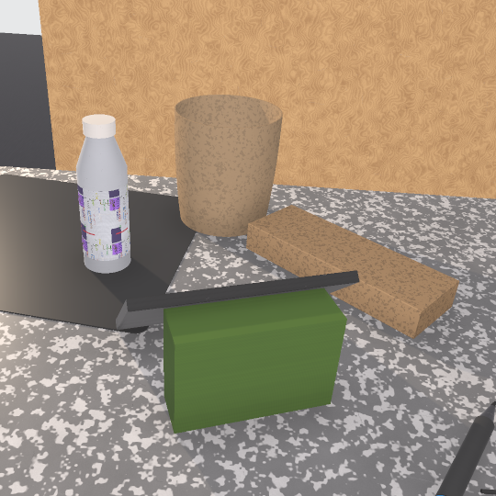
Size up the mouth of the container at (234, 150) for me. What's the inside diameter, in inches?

4.7

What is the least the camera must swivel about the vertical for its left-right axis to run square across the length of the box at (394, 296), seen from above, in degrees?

49

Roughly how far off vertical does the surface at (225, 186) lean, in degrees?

3

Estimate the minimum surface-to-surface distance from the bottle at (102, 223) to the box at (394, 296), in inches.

5.1

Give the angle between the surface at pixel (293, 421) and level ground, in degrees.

0

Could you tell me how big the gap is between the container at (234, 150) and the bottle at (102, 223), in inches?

3.3

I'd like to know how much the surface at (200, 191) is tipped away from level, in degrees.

86

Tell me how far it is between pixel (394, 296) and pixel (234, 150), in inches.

8.7

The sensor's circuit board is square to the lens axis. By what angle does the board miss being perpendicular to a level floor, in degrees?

30

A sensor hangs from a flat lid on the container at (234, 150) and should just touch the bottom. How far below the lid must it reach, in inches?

5.2

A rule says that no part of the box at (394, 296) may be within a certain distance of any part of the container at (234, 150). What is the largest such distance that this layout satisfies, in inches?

0.6

